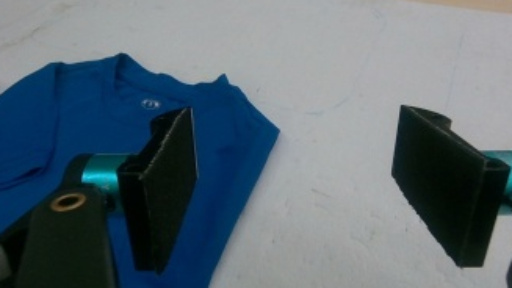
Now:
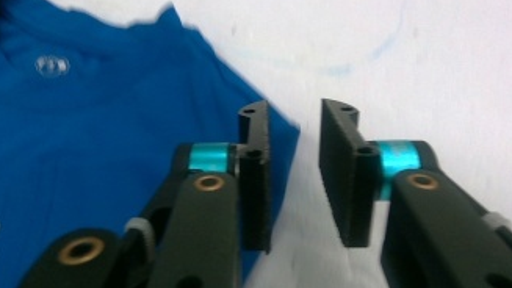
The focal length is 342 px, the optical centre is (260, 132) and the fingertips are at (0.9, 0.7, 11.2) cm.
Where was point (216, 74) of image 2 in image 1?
[248, 112]
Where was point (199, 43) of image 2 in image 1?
[239, 94]
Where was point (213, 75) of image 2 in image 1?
[246, 112]
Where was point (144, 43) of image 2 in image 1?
[206, 93]
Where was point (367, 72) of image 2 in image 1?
[332, 115]
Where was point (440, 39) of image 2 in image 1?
[374, 100]
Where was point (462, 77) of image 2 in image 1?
[383, 119]
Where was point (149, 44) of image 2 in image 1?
[209, 94]
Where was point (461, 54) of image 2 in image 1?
[384, 107]
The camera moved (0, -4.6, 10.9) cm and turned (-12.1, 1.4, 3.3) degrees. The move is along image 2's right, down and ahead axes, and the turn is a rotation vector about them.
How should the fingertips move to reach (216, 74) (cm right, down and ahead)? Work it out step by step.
In image 1: (248, 112)
Lens distortion: small
Corrected for the turn = (248, 112) rotated by (12.1, -1.4, -3.3) degrees = (236, 38)
Disparity in y = 38 - 74 = -36 px
Pixels from centre = 38 - 132 = -94 px
Depth = (focal length * move down - pixels from centre * move ahead) / disparity = (342 * (-4.6) - (-94) * 10.9) / (-36) = (-1573.2 - (-1024.6)) / (-36) = -548.6 / (-36) = 15.2 cm
Right of the camera = (x - centre x) * depth / focal length = (216 - 260) * 15.2 / 342 = -2.0 cm
Down from the camera = (y - centre y) * depth / focal length = (74 - 132) * 15.2 / 342 = -2.6 cm
Offset = (right, down, depth) - fingertips = (-2.0, -2.6, 15.2) - (0.9, 0.7, 11.2) = (-2.9, -3.3, 4.0) cm
If I closed now, would that point be between the fingertips? no
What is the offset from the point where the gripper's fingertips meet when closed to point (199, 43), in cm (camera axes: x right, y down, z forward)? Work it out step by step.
In image 1: (239, 94)
Lens distortion: small
Corrected for the turn = (239, 94) rotated by (12.1, -1.4, -3.3) degrees = (225, 19)
Disparity in x = 225 - 199 = 26 px
Pixels from centre = 225 - 260 = -35 px
Depth = (focal length * move right - pixels from centre * move ahead) / disparity = (342 * 0 - (-35) * 10.9) / 26 = (0 - (-381.5)) / 26 = 381.5 / 26 = 14.7 cm
Right of the camera = (x - centre x) * depth / focal length = (199 - 260) * 14.7 / 342 = -2.6 cm
Down from the camera = (y - centre y) * depth / focal length = (43 - 132) * 14.7 / 342 = -3.8 cm
Offset = (right, down, depth) - fingertips = (-2.6, -3.8, 14.7) - (0.9, 0.7, 11.2) = (-3.5, -4.5, 3.5) cm
If I closed now, would that point be between the fingertips? no
